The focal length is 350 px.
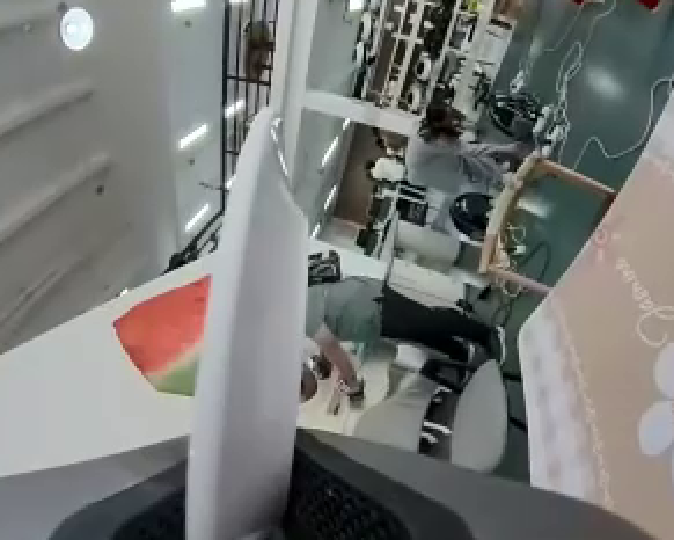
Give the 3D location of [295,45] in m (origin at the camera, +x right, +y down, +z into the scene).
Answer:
(-0.462, -2.949, 4.088)

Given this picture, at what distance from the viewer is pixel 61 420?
1889 mm

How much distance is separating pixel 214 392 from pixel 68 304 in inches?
295.94

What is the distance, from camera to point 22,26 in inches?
114.78

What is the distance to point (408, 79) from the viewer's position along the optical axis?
4.272 meters

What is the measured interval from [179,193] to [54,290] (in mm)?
3145

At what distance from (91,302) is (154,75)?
15.331 ft

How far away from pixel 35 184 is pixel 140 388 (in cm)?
442.3

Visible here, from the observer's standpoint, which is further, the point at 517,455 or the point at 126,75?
the point at 126,75

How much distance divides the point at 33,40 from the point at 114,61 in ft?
4.313

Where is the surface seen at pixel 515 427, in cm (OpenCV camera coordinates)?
(85.8, 73.6, 154.7)

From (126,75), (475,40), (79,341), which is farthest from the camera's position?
(126,75)

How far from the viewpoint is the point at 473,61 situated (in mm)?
4095

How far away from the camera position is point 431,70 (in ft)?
13.385

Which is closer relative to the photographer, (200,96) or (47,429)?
(47,429)

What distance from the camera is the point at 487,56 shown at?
13.186 feet

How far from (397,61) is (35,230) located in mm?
6067

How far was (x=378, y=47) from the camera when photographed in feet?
13.196

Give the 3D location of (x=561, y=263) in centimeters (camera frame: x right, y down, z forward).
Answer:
(117.8, -3.0, 173.6)

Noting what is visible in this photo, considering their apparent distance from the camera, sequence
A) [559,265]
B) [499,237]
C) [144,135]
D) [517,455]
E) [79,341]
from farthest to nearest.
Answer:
[144,135]
[79,341]
[559,265]
[517,455]
[499,237]

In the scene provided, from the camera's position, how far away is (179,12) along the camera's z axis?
4358 millimetres

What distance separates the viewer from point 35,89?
357.6 cm

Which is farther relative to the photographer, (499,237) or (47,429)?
(47,429)
